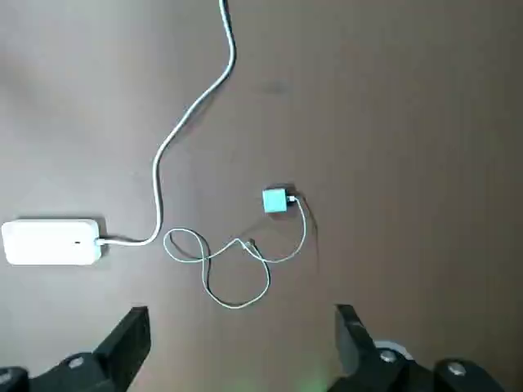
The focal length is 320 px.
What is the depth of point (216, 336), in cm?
67.9
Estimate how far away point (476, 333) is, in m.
0.658
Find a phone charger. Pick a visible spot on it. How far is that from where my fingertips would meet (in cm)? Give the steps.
Where the fingertips would meet: pixel (245, 308), depth: about 15.6 cm
Phone charger: pixel (33, 241), depth: about 62.4 cm
Forward = object depth - fingertip depth = 62.4 - 15.6 = 46.8 cm
Right of the fingertips: about -44.7 cm
Down from the fingertips: about 3.3 cm
Straight-line distance = sqrt(forward^2 + right^2 + down^2) = sqrt(46.8^2 + (-44.7)^2 + 3.3^2) = 64.8 cm
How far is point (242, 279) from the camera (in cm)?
65.4
